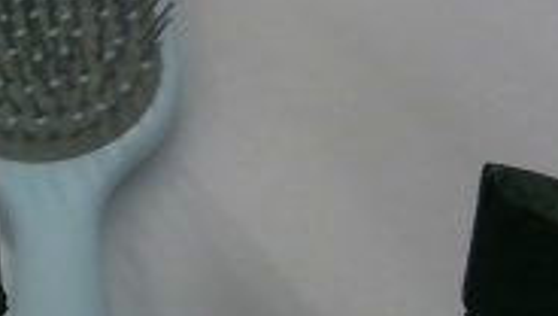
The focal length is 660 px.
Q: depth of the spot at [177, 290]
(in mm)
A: 163 millimetres
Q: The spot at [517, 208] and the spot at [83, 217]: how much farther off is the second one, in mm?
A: 67 millimetres
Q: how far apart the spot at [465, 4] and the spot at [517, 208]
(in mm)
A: 146 millimetres
